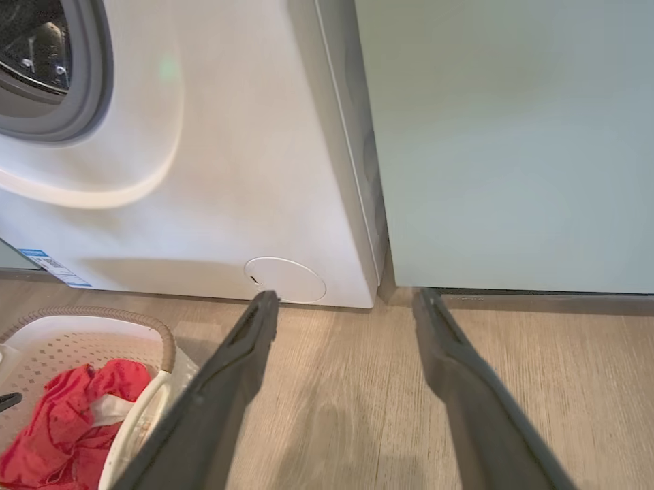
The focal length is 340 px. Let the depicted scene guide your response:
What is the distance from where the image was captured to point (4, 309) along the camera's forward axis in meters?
0.748

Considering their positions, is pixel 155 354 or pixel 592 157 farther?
pixel 155 354

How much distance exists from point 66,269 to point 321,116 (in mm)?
592

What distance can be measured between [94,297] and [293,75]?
0.677 meters

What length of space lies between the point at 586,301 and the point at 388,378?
28.5cm

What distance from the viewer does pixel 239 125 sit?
261 mm

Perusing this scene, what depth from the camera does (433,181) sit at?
26.9cm

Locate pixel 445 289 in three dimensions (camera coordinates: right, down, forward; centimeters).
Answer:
(14.8, 5.6, 40.6)

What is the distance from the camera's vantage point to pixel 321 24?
0.654 ft

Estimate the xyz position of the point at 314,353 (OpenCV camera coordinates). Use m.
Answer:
(-0.017, 0.154, 0.468)

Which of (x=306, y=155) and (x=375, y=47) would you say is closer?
(x=375, y=47)

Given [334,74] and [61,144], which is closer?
[334,74]

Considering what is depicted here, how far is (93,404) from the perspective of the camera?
44.9 cm

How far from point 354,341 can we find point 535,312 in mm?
248

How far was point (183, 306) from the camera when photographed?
1.931 feet

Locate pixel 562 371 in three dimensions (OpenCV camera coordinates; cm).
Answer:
(28.1, 15.1, 37.6)

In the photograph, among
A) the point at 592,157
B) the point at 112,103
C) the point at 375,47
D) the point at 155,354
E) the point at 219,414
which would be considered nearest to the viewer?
the point at 219,414

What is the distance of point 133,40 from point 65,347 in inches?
17.62

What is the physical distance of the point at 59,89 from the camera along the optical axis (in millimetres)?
337

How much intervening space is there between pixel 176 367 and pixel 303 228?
0.203 metres

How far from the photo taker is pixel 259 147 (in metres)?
0.274

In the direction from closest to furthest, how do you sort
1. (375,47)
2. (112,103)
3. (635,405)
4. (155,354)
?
1. (375,47)
2. (112,103)
3. (635,405)
4. (155,354)

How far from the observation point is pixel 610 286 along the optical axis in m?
0.329
